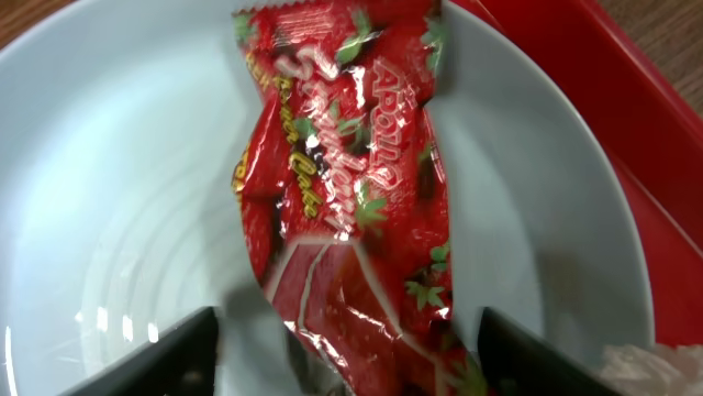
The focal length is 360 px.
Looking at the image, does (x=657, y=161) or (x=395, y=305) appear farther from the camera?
(x=657, y=161)

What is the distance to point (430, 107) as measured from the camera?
99 mm

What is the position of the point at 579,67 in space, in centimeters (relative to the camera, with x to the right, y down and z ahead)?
(6.5, -3.8, 10.1)

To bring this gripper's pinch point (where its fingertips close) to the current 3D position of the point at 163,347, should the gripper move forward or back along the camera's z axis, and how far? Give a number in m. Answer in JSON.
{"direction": "back", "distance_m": 0.025}

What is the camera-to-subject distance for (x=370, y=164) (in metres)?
0.086

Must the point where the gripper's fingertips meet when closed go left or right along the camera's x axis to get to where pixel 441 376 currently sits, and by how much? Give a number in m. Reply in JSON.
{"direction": "right", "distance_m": 0.021}

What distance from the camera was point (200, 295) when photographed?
100 millimetres

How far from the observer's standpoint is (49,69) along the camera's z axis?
8.3 cm

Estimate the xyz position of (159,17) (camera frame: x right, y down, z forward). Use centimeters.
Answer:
(-4.7, -4.4, 8.6)

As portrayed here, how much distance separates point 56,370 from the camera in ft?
0.304

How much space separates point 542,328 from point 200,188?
103 mm

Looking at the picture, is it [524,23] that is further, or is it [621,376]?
[524,23]

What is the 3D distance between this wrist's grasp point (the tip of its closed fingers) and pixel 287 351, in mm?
21

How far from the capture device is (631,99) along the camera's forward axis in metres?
0.099

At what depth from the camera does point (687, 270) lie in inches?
4.37

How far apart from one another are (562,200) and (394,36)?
0.202 ft

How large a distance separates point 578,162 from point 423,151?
4.1 cm

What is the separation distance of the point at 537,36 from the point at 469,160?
4.2 cm

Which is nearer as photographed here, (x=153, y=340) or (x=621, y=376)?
(x=621, y=376)

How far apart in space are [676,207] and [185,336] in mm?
141

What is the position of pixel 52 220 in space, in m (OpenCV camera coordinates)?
(-0.081, 0.006, 0.095)

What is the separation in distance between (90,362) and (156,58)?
0.082 m

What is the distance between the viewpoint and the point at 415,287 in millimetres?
85

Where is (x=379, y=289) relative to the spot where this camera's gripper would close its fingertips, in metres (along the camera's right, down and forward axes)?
(0.007, -0.012, -0.011)

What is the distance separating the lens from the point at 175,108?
0.310ft
